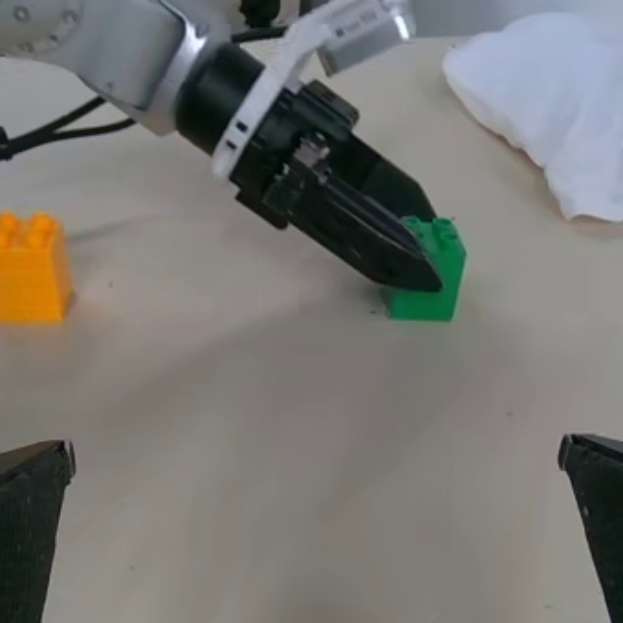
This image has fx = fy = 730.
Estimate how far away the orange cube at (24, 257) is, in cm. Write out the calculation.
Physical span ≈ 4.5 cm
Opposite edges: (20, 220), (31, 321)
Span in the image = √((31 − 20)² + (321 − 220)²) = 102 px
Depth = focal length × physical span ÷ span in the image = 730 × 4.5 ÷ 102 = 32.2 cm
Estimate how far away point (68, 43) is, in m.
0.31
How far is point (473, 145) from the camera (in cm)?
55.0
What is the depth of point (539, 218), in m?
0.46
